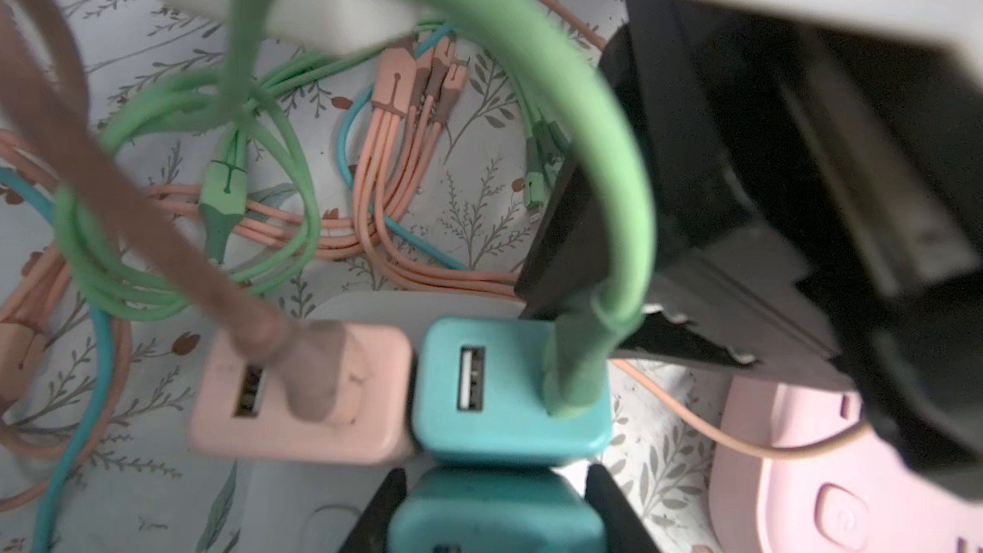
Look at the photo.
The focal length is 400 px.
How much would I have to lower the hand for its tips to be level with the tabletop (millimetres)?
58mm
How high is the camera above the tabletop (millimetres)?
163mm
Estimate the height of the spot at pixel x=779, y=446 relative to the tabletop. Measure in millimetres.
30mm
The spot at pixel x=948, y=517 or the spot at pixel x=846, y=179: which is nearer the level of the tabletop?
the spot at pixel x=948, y=517
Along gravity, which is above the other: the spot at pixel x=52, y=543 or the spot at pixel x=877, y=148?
the spot at pixel x=877, y=148
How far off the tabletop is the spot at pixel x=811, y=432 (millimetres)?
30mm
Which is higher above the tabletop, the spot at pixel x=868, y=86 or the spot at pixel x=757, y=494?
the spot at pixel x=868, y=86
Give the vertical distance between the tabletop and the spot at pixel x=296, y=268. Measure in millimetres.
0mm
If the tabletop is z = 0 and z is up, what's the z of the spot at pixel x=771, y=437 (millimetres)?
30mm
